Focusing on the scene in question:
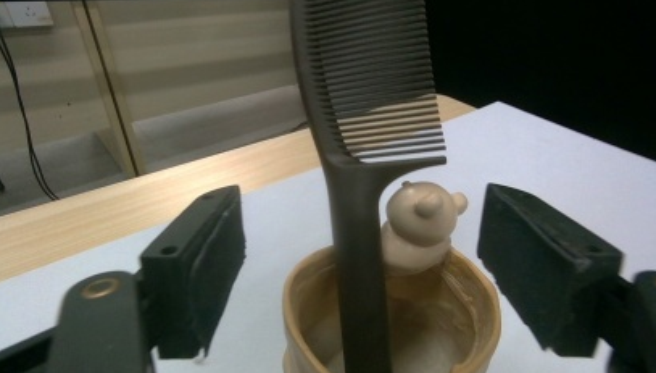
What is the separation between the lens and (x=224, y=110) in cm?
185.9

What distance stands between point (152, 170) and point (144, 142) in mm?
210

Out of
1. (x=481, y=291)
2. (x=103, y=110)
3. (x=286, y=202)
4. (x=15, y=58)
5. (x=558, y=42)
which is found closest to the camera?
(x=481, y=291)

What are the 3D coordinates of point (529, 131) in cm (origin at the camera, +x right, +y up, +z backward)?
(24.1, 6.6, -41.6)

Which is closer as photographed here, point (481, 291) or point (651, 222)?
point (481, 291)

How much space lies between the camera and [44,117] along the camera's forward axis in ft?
3.42

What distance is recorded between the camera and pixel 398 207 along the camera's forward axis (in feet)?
0.42

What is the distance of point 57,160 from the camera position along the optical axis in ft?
4.63

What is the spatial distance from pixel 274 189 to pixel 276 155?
8.9 cm

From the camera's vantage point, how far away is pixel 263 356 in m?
0.18

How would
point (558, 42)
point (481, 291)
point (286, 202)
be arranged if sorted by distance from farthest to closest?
point (558, 42) > point (286, 202) > point (481, 291)

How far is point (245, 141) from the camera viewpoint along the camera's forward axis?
1.65 metres

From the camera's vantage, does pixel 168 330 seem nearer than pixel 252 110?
Yes

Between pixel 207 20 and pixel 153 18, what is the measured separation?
17.8cm

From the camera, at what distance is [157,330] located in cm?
7.2

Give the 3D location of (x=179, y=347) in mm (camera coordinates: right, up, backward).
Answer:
(-31, -34, -73)

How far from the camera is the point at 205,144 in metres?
1.59

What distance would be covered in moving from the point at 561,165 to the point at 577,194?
0.05 meters

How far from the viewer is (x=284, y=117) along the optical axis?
6.214ft

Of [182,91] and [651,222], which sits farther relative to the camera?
[182,91]

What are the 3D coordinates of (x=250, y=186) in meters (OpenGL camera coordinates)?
(-0.072, 0.000, -0.324)

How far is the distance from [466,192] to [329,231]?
0.439 feet

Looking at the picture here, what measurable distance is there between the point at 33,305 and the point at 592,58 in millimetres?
1005
